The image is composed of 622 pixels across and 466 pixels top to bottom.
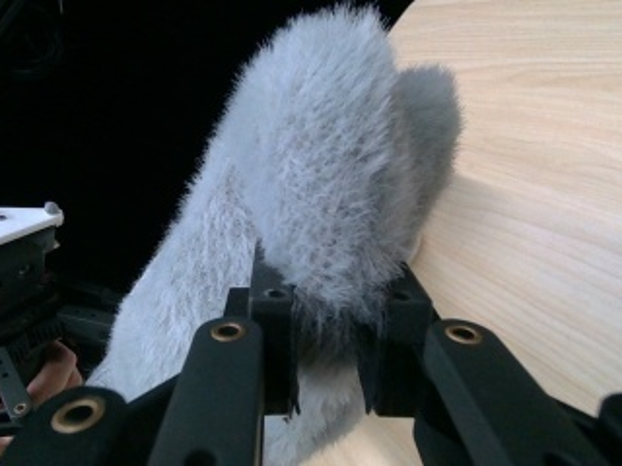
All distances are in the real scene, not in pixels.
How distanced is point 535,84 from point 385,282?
1.177 feet

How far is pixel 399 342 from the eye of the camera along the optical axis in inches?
3.09

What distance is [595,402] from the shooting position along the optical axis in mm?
241

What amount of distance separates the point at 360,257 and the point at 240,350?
0.032m

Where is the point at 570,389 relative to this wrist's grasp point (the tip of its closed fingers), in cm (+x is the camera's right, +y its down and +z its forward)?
(14.7, 8.3, 13.8)

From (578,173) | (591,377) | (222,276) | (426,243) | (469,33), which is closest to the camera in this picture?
(222,276)

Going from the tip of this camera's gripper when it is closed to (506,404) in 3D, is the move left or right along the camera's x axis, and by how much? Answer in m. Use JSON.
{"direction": "right", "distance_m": 0.024}

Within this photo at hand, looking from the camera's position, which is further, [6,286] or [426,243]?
[426,243]

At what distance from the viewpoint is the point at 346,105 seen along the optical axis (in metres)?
0.085

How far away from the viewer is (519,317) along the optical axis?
0.938ft

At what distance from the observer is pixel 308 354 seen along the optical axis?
3.67 inches

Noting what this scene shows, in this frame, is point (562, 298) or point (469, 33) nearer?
point (562, 298)

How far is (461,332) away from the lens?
7.4 centimetres

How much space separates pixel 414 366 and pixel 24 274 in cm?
24.1

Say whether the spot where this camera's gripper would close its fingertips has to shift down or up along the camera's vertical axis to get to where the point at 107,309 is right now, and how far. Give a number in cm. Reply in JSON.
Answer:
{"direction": "down", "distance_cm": 4.1}

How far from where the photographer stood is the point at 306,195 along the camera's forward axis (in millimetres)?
87

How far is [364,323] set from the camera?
8.7 centimetres

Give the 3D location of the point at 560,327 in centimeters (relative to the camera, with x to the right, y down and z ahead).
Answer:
(15.2, 5.8, 26.9)

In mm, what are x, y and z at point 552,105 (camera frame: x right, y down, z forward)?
(191, -101, 349)

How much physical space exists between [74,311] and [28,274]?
3.4 centimetres

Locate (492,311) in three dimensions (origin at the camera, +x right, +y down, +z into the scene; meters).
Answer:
(0.124, 0.054, 0.298)

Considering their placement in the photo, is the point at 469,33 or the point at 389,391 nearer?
the point at 389,391

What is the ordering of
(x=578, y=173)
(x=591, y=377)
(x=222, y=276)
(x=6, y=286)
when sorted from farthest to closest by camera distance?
(x=578, y=173)
(x=591, y=377)
(x=6, y=286)
(x=222, y=276)

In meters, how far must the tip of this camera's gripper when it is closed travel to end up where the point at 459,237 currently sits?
0.256

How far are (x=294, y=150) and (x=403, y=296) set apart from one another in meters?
0.036

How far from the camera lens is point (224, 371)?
0.198ft
